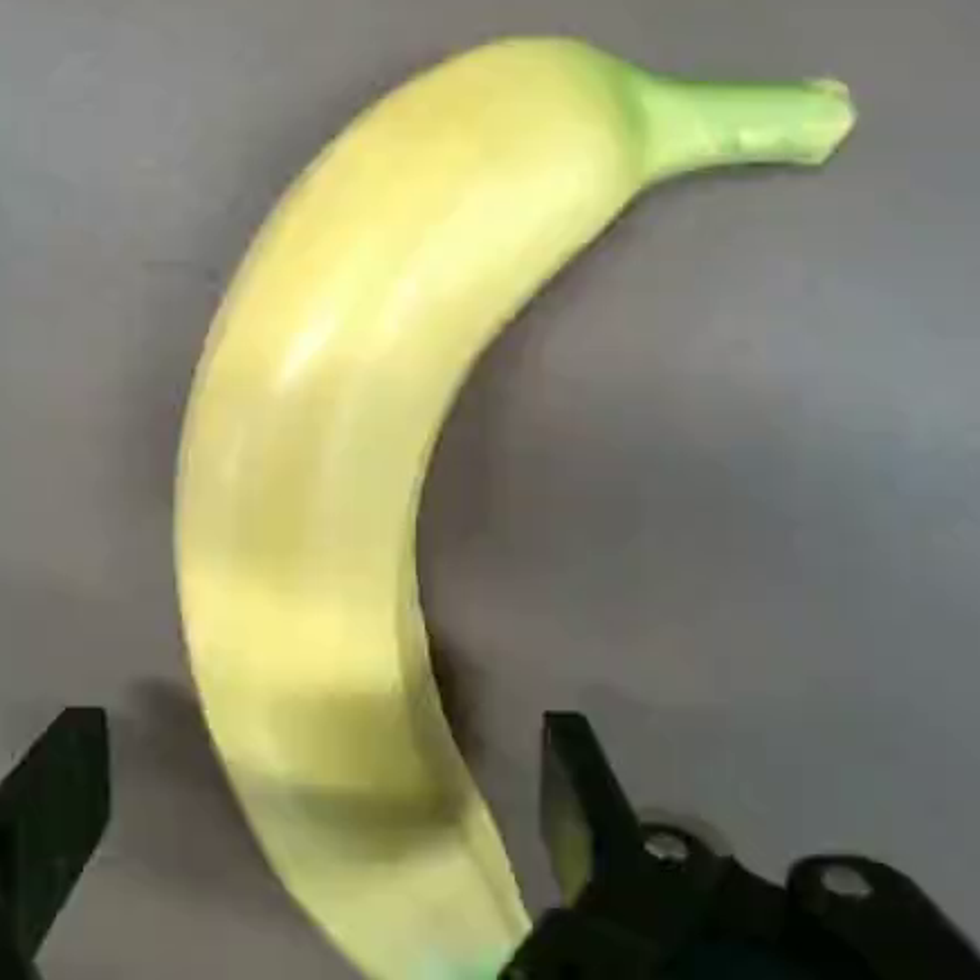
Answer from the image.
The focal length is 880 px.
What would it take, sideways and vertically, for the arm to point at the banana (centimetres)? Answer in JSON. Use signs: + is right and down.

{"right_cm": 2.0, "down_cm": -9.0}

